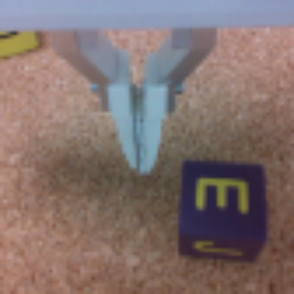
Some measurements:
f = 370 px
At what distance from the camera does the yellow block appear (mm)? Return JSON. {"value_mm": 245}
